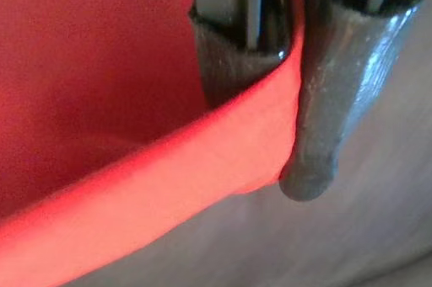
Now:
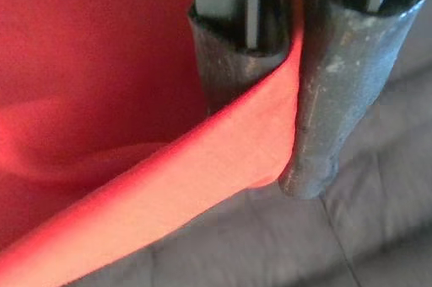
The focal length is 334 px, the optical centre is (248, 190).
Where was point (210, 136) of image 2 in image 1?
moved
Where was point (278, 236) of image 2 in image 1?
out of view
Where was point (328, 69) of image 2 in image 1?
moved
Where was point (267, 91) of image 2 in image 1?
moved
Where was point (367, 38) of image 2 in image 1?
on the gripper
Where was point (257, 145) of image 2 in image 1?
moved
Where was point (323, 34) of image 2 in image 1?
on the gripper
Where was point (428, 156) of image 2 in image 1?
out of view
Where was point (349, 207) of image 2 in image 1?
out of view
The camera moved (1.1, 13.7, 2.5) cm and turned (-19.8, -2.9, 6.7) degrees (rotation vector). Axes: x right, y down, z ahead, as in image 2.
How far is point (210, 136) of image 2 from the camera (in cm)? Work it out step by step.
Same point in image 1: it moved, so can't triangulate
Estimated depth ≈ 5.8 cm
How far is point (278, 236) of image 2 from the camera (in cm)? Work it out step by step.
Same point in image 1: out of view, so can't triangulate
Estimated depth ≈ 70.7 cm
